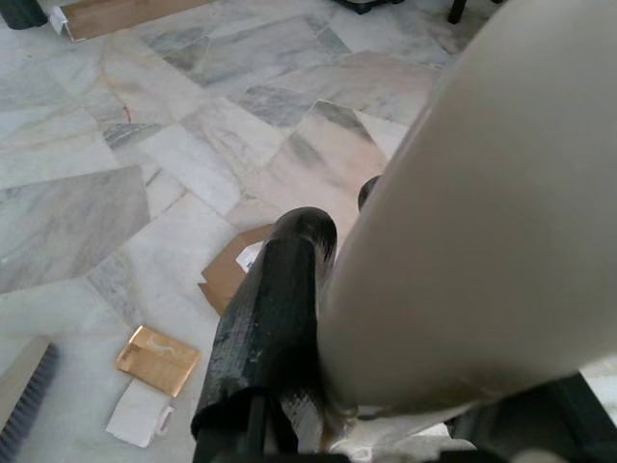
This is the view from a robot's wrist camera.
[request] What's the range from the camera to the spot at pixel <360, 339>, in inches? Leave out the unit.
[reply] 3.8
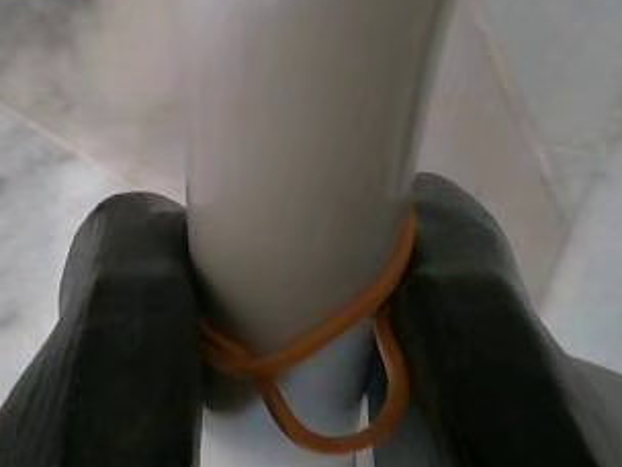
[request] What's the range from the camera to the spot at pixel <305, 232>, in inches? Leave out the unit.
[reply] 2.8
